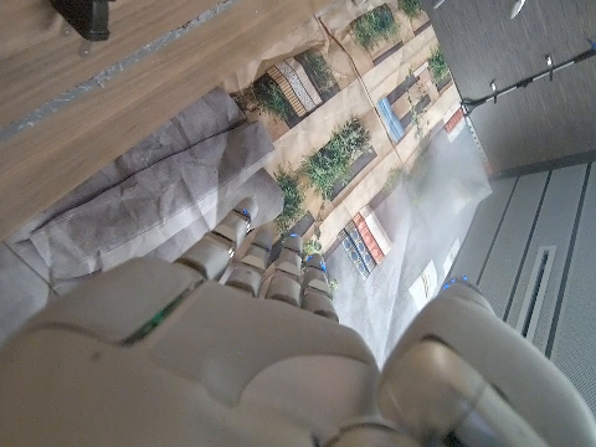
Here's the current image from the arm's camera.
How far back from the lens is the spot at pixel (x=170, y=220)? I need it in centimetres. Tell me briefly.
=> Depth: 51.5 cm.
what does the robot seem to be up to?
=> probably reaching for or handling the printed sheet
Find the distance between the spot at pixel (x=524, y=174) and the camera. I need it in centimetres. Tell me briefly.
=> Somewhere near 213.1 cm.
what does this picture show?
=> a pale robotic hand reaching toward a crumpled printed fabric-like sheet with pictures of plants and books on shelves.
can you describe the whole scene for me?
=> a light grey robot hand with blue bits at its fingertips is in the foreground, over a wrinkled grey sheet printed with wooden shelves, plants and books. there's a wood-grain surface at the upper left, and grey panels with a dark rod or cable on the right. the view is tilted and a bit hazy.
